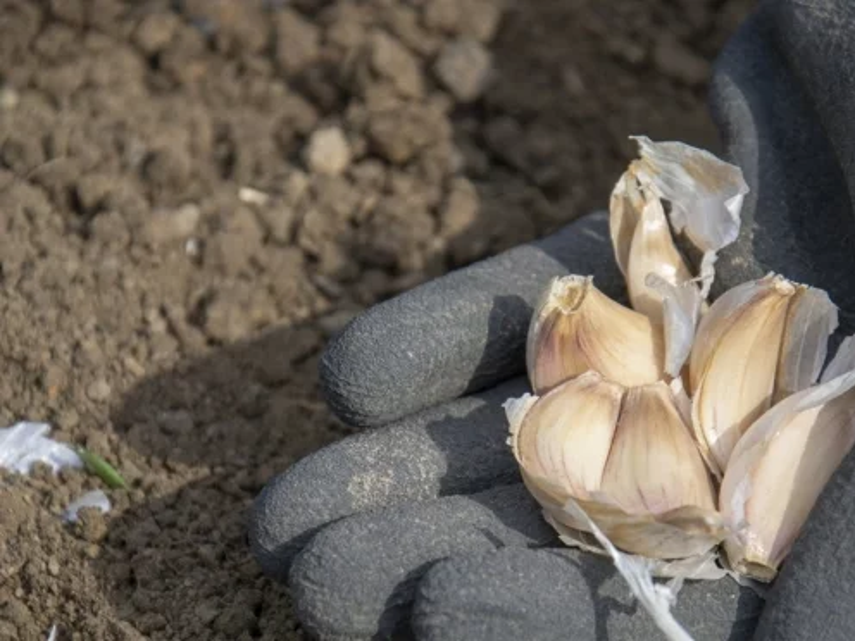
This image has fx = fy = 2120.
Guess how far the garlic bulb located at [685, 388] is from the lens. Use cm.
35.7 cm

